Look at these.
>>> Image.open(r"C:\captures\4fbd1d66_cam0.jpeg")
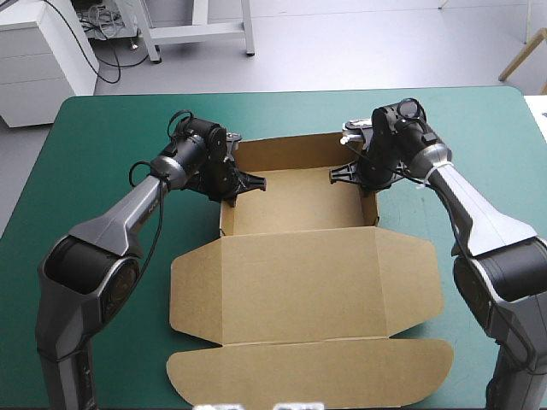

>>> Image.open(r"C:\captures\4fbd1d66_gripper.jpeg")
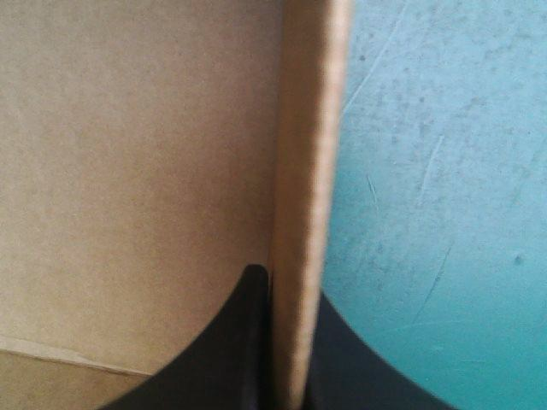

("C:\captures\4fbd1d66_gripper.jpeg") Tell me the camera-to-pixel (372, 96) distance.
around 18.5 centimetres
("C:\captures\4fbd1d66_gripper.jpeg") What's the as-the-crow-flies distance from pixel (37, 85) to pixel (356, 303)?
around 17.4 centimetres
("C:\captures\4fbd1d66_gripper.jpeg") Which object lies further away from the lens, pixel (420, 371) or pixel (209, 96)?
pixel (420, 371)
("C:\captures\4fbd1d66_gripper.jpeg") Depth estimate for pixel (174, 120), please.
around 18.0 centimetres
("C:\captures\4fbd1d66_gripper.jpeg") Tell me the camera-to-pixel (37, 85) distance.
around 18.3 centimetres
